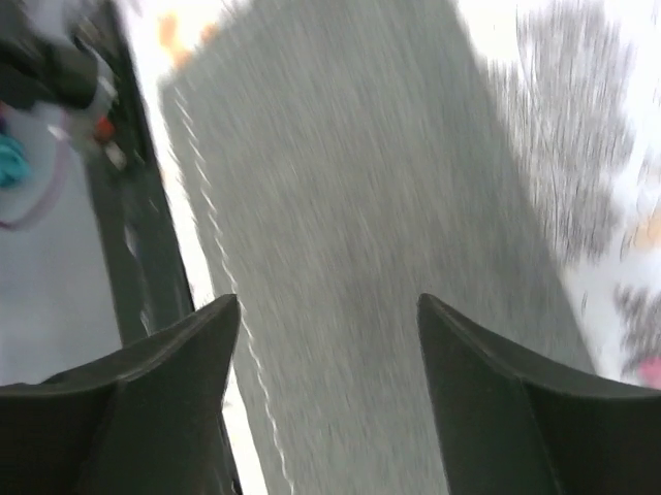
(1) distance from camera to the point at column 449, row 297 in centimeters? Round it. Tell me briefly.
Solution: I'd say 23cm.
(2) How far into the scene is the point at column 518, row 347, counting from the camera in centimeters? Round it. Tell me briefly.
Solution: Approximately 9cm.
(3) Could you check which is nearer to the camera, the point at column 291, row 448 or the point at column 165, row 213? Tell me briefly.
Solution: The point at column 291, row 448 is closer.
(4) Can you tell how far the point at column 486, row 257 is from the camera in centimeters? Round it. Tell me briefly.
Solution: Around 22cm.
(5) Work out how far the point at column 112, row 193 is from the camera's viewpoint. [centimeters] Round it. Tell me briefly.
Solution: 43cm.
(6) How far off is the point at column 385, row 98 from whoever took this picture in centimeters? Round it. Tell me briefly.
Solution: 25cm, roughly.
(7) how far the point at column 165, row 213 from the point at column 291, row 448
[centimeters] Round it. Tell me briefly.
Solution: Just about 23cm.
